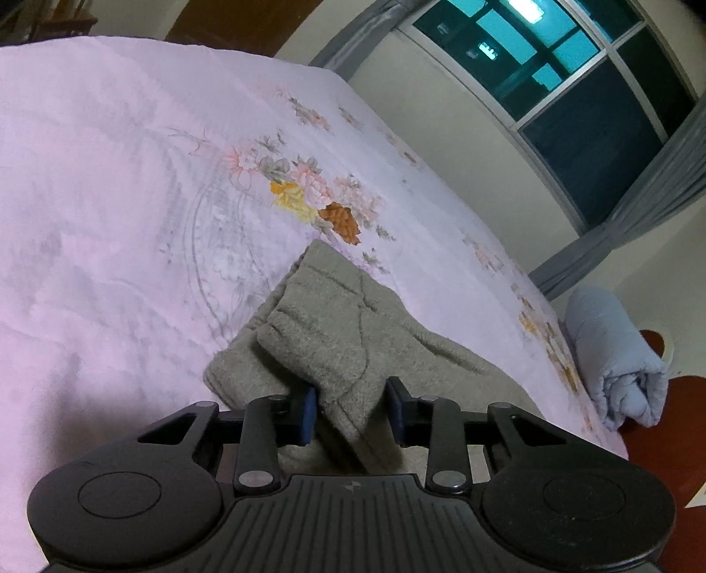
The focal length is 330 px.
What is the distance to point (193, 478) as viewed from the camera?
0.056 meters

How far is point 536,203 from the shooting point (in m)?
1.616

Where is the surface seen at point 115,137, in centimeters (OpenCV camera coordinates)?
(-19.0, -13.5, 18.3)

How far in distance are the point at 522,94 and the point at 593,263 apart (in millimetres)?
1071

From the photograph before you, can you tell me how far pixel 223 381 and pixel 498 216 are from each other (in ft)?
6.112

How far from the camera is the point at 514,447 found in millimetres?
71

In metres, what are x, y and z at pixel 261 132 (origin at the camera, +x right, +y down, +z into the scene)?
(-0.118, -0.221, 0.363)

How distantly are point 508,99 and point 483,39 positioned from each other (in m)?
0.384

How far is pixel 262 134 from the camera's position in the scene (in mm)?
362

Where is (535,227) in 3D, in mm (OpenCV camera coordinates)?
(1056, -465, 1686)

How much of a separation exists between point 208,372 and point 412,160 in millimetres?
1020

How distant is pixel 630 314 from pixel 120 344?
7.387 ft

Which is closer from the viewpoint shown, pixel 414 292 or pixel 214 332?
pixel 214 332

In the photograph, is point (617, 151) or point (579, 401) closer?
point (579, 401)

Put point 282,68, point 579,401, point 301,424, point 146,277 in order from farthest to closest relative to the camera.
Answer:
point 579,401 > point 282,68 > point 146,277 > point 301,424

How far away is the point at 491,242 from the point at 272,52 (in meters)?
1.529

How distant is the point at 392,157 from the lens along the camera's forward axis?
0.787 m

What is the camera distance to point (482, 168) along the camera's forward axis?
1.576 meters

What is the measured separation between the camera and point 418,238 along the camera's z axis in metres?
0.518

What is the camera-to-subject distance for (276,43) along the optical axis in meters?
1.341

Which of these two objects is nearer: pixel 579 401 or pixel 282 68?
pixel 282 68

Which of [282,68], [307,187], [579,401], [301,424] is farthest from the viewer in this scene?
[579,401]

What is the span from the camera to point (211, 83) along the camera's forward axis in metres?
0.348
